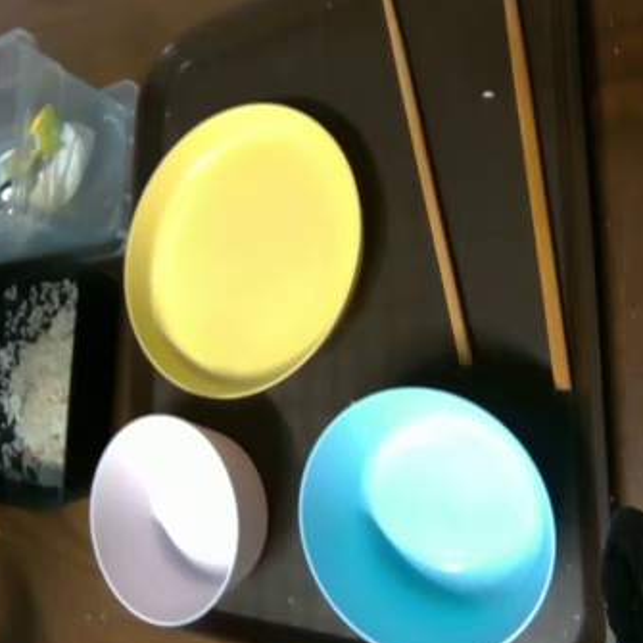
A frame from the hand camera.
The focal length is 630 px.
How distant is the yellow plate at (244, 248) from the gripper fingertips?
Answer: About 32.3 cm from the yellow plate at (244, 248).
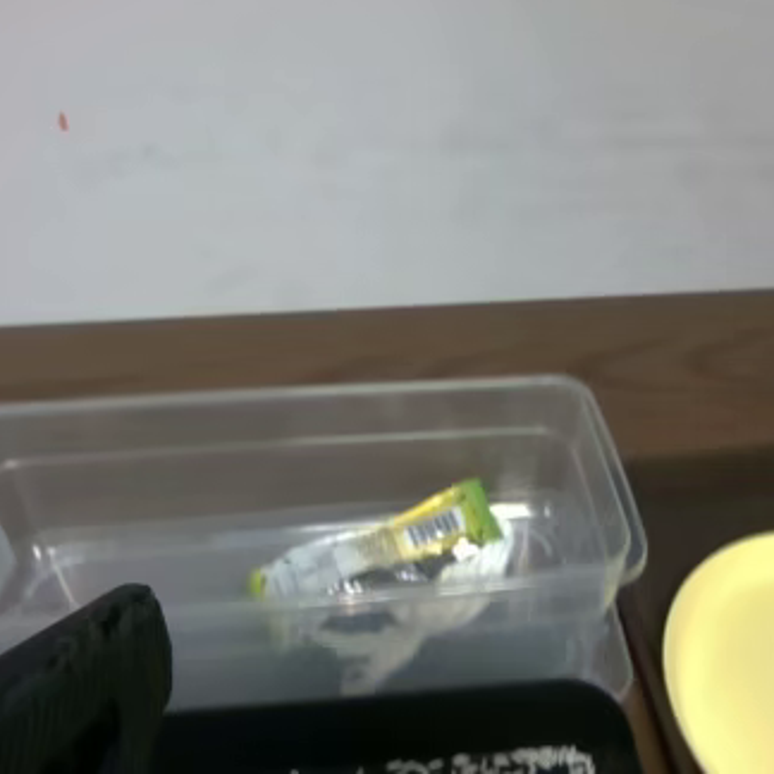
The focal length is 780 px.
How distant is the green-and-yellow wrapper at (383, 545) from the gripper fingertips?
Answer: About 31.0 cm from the green-and-yellow wrapper at (383, 545).
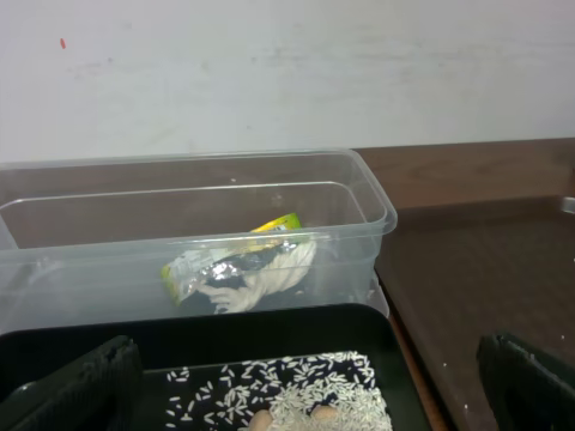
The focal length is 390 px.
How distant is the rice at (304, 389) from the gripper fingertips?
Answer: About 18.2 cm from the rice at (304, 389).
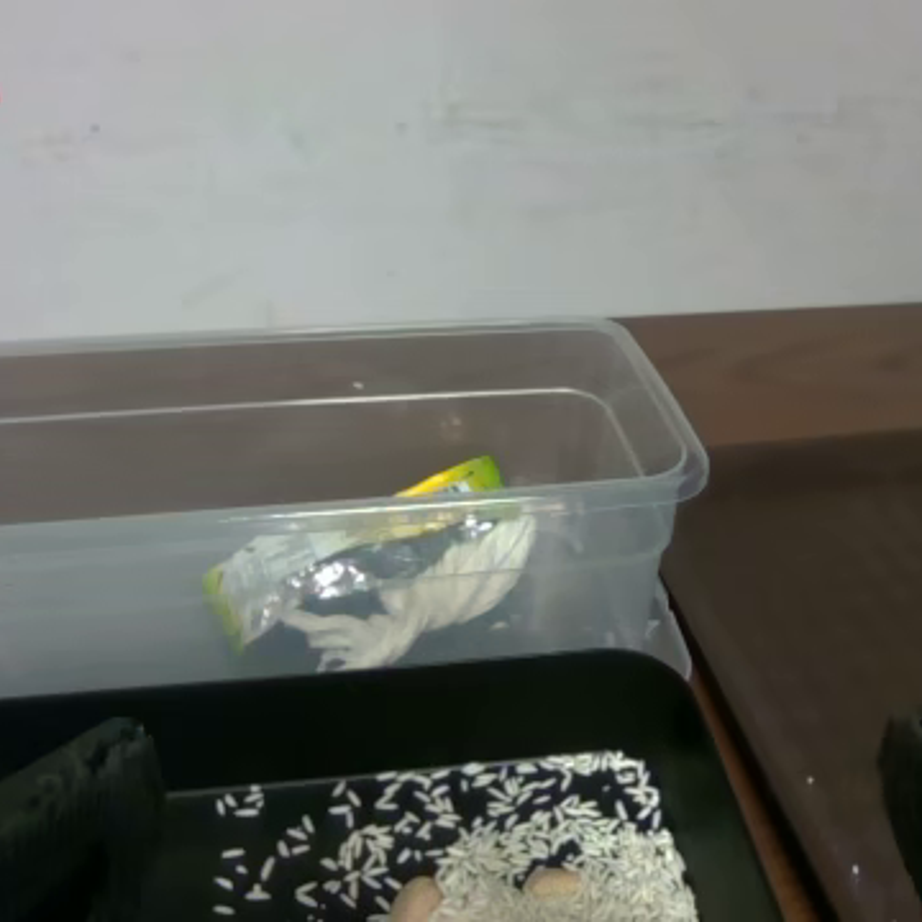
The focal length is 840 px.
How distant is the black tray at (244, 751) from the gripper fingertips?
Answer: About 19.8 cm from the black tray at (244, 751).
